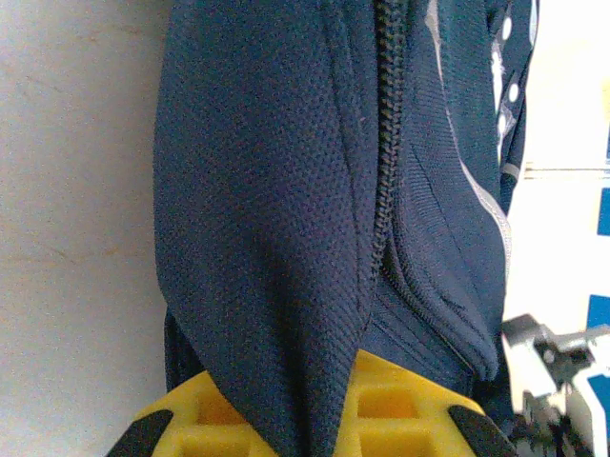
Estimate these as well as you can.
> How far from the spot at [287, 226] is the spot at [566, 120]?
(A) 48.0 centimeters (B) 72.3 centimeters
(B) 72.3 centimeters
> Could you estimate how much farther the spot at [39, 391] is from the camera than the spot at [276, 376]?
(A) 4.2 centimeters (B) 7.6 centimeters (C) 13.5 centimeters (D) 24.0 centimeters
(A) 4.2 centimeters
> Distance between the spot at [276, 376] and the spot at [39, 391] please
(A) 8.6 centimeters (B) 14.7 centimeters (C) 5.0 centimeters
(A) 8.6 centimeters
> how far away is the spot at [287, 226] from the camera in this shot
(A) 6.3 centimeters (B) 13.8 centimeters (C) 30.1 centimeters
(A) 6.3 centimeters
